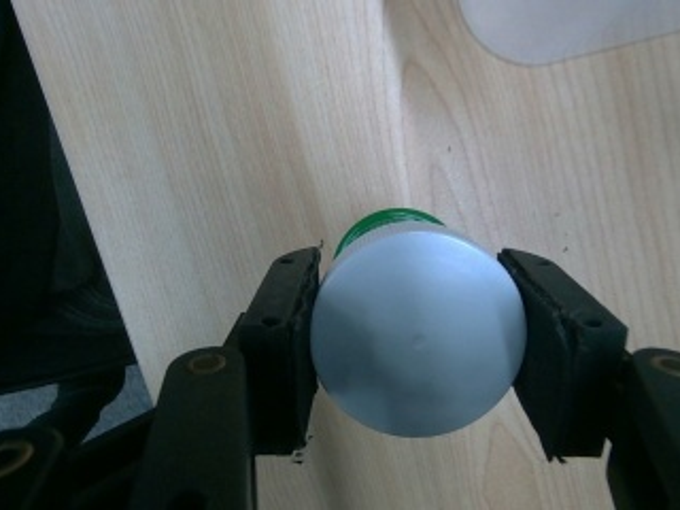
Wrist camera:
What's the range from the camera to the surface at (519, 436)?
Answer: The depth is 0.187 metres.
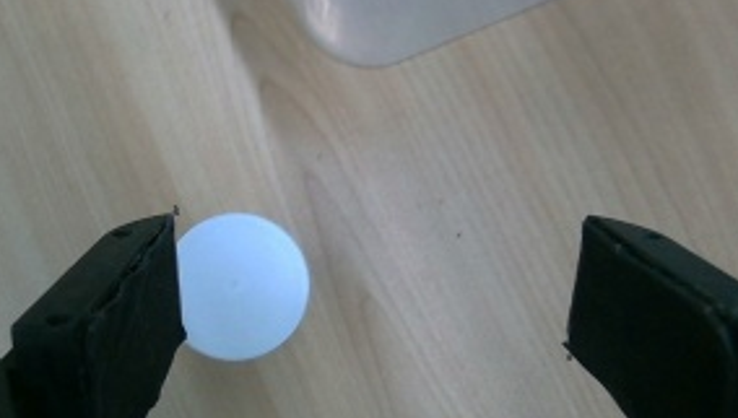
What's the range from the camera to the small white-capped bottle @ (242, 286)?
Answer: The depth is 0.150 metres.
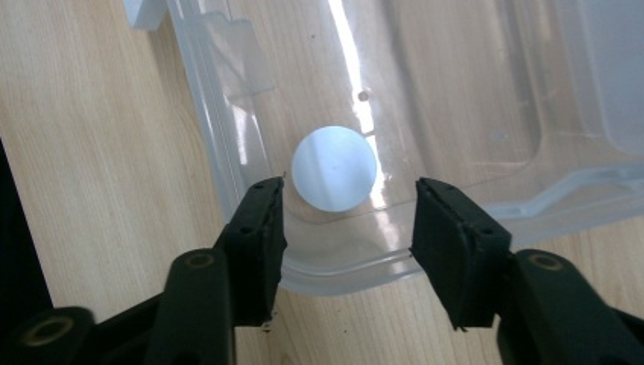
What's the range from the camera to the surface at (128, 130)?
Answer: The depth is 0.205 metres.
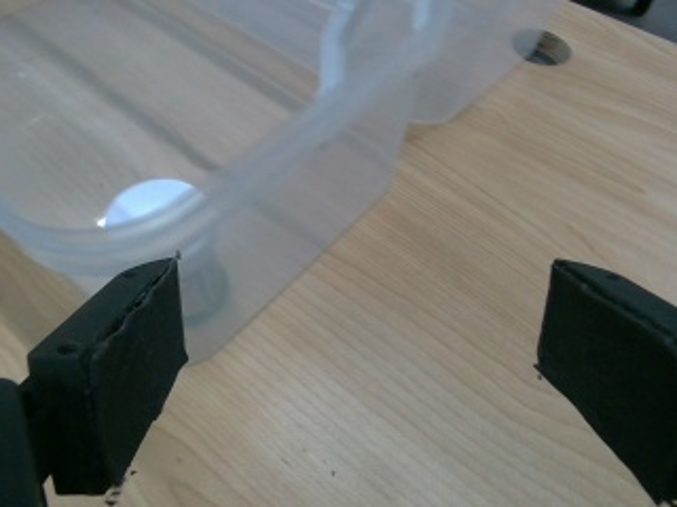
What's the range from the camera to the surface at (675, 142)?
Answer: The depth is 0.310 metres.
